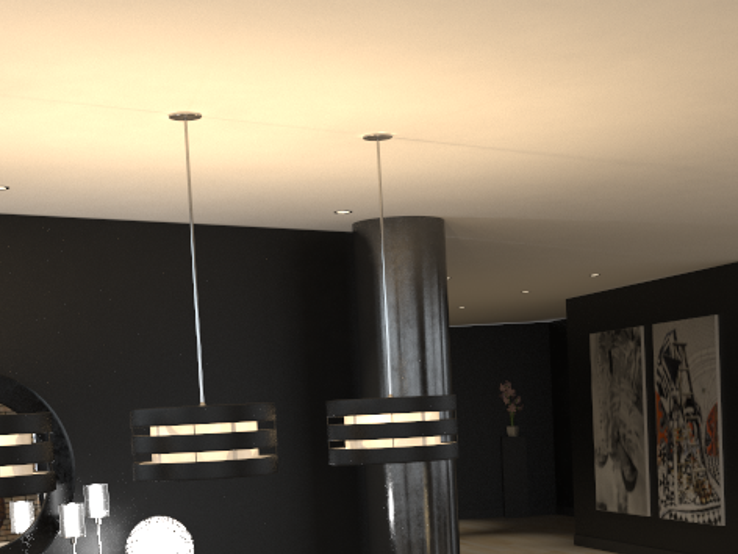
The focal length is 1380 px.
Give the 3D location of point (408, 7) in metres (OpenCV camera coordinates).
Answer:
(0.11, -0.73, 3.98)

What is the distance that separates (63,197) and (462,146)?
2077mm

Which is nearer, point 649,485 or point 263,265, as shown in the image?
point 263,265

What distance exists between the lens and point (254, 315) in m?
8.20

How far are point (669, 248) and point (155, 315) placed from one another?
177 inches

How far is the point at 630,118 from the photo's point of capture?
5.65 metres

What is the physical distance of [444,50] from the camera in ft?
14.7

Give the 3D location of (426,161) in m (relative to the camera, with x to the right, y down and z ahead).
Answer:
(0.26, -0.51, 6.42)

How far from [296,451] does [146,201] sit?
1938mm

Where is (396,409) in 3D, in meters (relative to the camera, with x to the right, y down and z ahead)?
(0.11, 0.52, 5.40)

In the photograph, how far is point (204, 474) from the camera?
482cm

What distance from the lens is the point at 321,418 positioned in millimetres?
8420

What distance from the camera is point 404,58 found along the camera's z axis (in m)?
4.55

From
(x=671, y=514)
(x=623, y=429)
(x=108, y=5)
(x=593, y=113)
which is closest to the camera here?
(x=108, y=5)

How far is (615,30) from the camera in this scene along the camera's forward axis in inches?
170

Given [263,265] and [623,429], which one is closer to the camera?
[263,265]

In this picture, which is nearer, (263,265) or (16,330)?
(16,330)

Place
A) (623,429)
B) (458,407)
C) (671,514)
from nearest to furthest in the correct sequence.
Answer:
(671,514)
(623,429)
(458,407)

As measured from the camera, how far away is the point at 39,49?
4234 mm

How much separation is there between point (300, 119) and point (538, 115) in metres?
0.92

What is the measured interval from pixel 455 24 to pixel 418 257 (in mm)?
4013

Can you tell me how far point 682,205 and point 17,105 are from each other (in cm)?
455

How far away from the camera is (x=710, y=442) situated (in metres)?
12.3
